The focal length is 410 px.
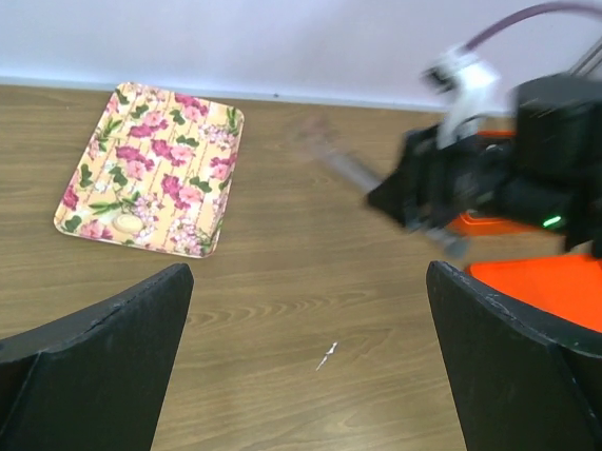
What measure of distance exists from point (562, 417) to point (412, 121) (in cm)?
83.6

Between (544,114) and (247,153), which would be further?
(247,153)

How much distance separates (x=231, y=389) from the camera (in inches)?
19.74

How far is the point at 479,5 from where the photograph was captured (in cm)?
69.8

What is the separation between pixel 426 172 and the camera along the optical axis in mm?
371

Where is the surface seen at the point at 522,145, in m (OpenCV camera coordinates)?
(0.161, -0.058, 0.294)

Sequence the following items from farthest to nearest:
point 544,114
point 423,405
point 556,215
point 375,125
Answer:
1. point 375,125
2. point 423,405
3. point 556,215
4. point 544,114

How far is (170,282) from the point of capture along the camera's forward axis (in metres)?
0.130

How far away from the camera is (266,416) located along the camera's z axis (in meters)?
0.496

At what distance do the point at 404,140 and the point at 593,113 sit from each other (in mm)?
147

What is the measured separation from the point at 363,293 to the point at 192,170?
1.057 ft

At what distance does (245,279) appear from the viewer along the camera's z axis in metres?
0.577

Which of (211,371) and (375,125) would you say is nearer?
(211,371)

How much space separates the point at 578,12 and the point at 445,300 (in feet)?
2.935

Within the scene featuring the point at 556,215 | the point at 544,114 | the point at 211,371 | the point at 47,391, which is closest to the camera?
the point at 47,391

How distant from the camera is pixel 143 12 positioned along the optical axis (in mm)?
608

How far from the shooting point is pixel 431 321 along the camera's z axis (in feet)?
2.027

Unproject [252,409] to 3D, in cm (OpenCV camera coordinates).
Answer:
(-5.8, 22.1, 49.6)

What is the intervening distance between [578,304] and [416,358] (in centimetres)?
35.3

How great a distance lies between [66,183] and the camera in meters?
0.581

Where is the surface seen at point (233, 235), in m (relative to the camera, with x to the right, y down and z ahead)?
(-0.098, 0.014, 0.606)

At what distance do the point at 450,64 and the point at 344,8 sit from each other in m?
0.393

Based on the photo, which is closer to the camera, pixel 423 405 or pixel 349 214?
pixel 423 405
